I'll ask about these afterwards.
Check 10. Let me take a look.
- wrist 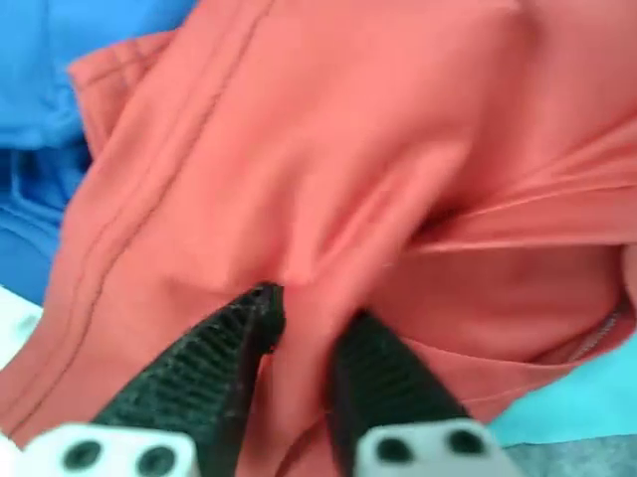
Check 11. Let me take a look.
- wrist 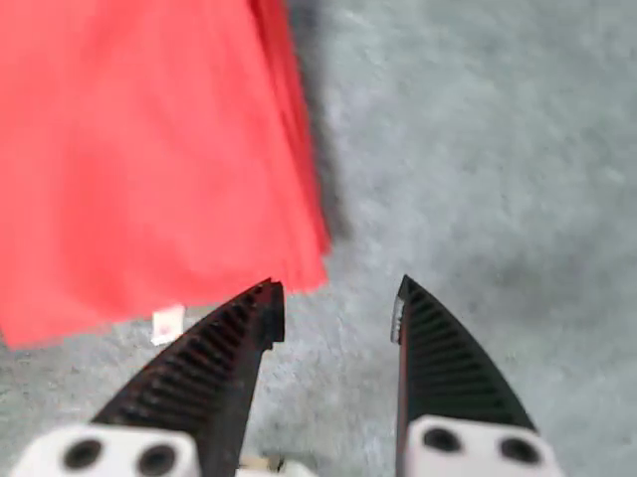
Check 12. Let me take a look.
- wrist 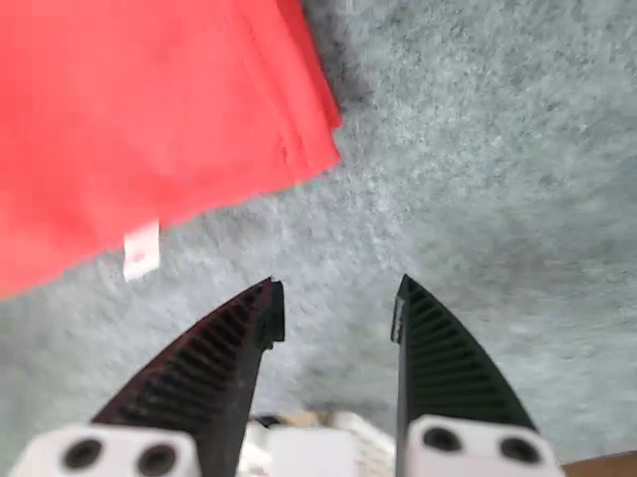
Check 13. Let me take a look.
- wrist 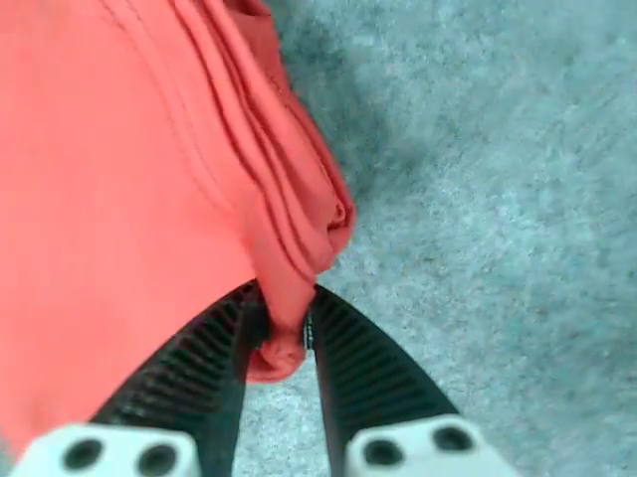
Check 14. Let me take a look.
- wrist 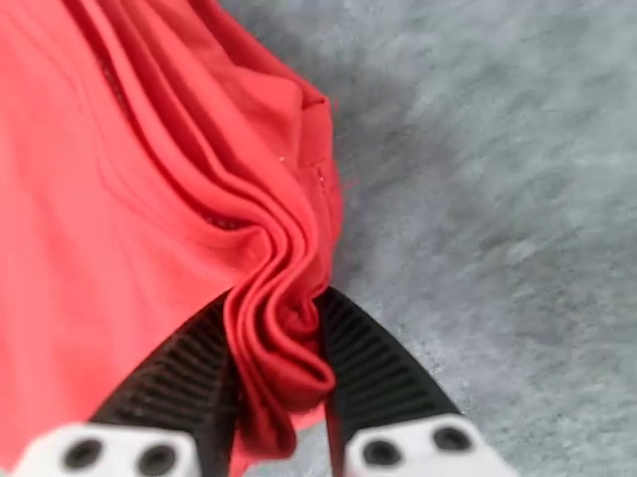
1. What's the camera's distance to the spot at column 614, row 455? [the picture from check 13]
That's 7.3 inches.
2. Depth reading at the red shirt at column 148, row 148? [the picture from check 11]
I'd say 7.8 inches.
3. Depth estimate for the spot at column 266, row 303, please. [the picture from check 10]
I'd say 4.7 inches.
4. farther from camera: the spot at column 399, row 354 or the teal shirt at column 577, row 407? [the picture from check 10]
The teal shirt at column 577, row 407 is farther.
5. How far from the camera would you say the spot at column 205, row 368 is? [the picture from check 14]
Approximately 3.8 inches.
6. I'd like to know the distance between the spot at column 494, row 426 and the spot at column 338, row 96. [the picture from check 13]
approx 5.6 inches
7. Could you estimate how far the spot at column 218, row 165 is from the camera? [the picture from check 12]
Depth: 5.8 inches.
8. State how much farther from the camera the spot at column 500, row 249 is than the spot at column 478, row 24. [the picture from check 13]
Roughly 1.0 inches.
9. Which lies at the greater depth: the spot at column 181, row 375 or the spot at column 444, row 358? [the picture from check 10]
The more distant is the spot at column 444, row 358.
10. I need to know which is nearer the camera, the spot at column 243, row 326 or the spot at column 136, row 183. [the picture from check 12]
The spot at column 243, row 326 is nearer the lens.
